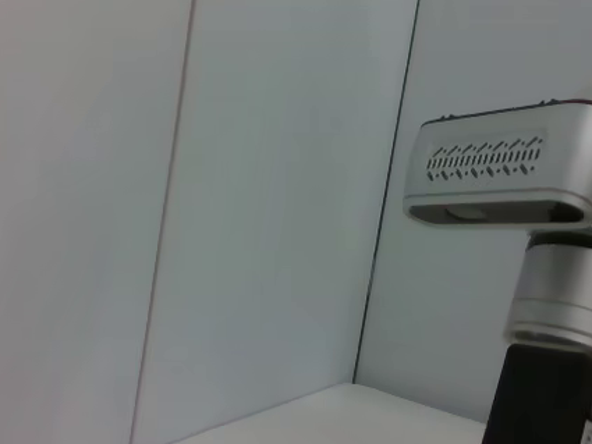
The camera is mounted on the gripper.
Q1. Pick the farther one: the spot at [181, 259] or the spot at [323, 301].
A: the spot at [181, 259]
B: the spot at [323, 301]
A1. B

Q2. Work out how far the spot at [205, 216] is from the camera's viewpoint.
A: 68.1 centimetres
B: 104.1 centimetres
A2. A

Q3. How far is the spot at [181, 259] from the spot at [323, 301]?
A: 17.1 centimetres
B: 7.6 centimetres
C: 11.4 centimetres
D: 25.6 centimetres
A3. D

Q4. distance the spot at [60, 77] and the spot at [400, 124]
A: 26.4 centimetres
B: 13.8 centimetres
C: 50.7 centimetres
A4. C

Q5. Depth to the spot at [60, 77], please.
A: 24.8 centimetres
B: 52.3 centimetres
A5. B

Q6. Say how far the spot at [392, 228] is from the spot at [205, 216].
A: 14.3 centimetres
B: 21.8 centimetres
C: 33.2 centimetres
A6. C

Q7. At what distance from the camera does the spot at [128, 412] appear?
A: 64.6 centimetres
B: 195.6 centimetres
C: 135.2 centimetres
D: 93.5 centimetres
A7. A

